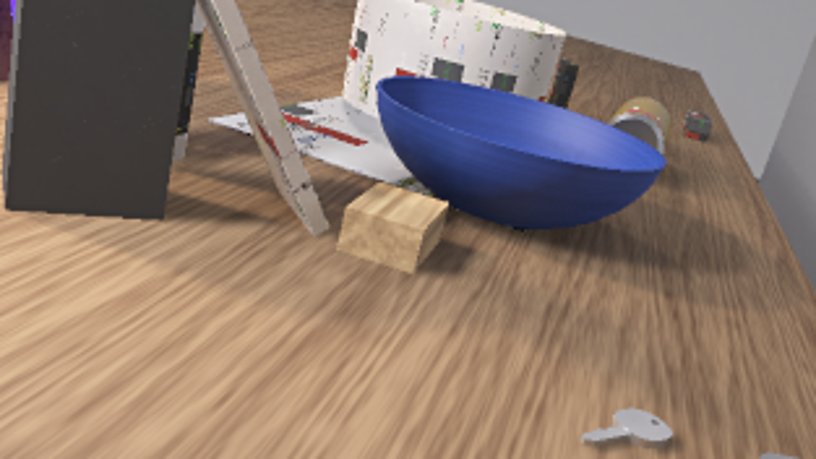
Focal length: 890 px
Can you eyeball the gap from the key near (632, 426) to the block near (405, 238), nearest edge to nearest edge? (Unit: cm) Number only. 12.8
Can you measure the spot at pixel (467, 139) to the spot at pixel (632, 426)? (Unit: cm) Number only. 19.4
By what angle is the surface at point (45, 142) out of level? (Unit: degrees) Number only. 90
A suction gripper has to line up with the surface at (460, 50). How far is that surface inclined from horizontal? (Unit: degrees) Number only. 89
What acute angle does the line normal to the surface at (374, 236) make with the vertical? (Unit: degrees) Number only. 90
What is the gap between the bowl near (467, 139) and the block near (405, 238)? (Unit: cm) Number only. 2.2
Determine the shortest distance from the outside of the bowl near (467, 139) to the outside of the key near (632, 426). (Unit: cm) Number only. 16.3
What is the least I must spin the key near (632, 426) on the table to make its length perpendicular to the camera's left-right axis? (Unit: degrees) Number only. 53
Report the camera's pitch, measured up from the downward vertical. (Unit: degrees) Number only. 71
